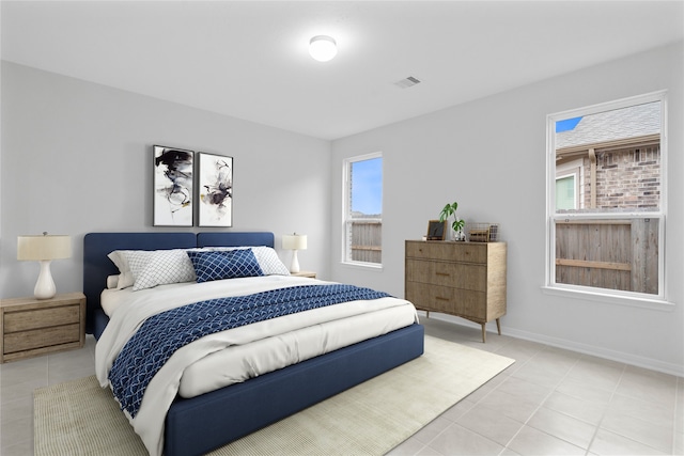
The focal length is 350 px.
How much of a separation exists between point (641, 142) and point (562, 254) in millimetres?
1167

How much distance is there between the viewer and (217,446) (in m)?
1.77

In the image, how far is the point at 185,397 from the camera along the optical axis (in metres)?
1.70

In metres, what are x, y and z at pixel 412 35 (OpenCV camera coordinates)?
(0.54, -1.48, 2.68)

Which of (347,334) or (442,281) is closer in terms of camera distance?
(347,334)

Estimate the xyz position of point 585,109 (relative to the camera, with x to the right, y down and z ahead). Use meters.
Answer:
(2.27, -1.11, 3.26)

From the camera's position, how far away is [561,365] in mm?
2908

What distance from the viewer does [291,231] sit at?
209 inches

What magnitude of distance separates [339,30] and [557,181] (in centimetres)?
254

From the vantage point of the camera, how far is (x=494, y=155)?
3875 millimetres

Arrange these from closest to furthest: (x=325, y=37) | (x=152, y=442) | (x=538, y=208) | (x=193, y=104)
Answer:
(x=152, y=442), (x=325, y=37), (x=538, y=208), (x=193, y=104)

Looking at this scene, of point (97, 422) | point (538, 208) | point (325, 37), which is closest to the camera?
point (97, 422)

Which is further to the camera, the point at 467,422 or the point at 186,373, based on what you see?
the point at 467,422

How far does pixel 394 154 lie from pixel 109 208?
11.6 ft

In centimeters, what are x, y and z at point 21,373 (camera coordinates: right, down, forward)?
(-244, 111, 266)

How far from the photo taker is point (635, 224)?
3006 mm

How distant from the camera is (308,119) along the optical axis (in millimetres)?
4750

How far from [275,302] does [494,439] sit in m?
1.56

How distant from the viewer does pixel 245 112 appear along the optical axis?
448cm

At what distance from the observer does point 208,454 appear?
5.74 ft

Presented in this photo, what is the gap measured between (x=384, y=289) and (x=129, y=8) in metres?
4.20

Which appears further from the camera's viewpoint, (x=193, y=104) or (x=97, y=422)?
(x=193, y=104)

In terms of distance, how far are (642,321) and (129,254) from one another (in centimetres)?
464
